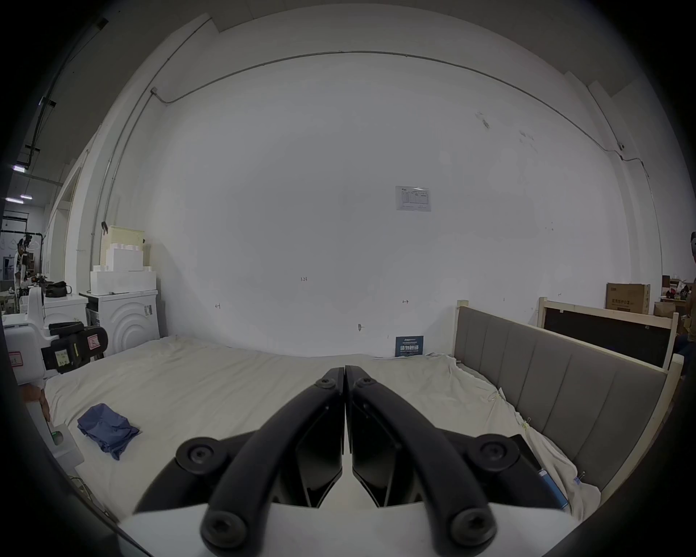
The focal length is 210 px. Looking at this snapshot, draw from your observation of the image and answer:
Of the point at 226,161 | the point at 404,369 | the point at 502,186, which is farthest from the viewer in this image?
the point at 226,161

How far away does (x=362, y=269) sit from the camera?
47.72 inches

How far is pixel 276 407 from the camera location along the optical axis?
0.621m

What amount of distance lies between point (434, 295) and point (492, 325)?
1.574 feet

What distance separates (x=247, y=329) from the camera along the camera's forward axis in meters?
1.243

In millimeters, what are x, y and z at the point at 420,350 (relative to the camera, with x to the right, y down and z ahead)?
(454, 450, 1201)

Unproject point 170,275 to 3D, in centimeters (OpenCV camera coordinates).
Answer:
(-145.2, -2.7, 127.4)

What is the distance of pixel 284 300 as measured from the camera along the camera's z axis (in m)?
1.231

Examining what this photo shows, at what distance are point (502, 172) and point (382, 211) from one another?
1.048m

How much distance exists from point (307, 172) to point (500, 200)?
137.2cm

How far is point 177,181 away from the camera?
1.263 meters

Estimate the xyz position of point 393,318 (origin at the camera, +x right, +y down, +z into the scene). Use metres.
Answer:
(0.268, 0.240, 1.209)

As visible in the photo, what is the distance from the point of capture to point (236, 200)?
4.058 ft

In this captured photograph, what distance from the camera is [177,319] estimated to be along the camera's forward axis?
1274mm

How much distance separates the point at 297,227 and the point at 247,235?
0.348 m

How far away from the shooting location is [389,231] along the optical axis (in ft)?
3.942

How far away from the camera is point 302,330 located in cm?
122.7

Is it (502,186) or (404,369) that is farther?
(502,186)

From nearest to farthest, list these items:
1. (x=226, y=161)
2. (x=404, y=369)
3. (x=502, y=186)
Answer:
(x=404, y=369)
(x=502, y=186)
(x=226, y=161)

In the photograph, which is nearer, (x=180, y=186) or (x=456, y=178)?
(x=456, y=178)

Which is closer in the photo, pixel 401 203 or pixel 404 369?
pixel 404 369

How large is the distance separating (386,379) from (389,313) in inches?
17.12

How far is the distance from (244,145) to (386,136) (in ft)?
3.468
